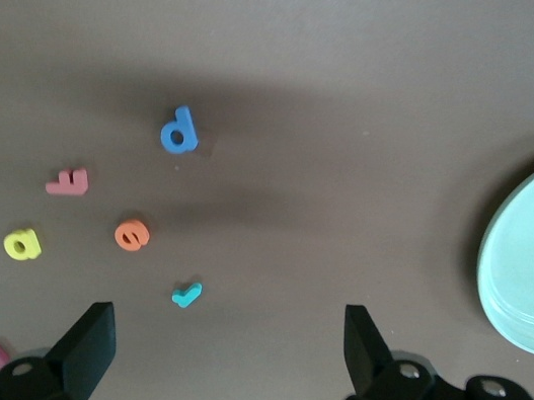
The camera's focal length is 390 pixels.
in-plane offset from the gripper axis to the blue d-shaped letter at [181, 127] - 1.8 inches to the left, 3.1 inches up
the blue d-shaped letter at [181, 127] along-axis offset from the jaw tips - 5.5 inches
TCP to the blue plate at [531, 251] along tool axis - 6.3 inches
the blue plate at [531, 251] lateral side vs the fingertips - right
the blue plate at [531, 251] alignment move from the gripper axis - 9.5 inches to the right, 1.0 inches down
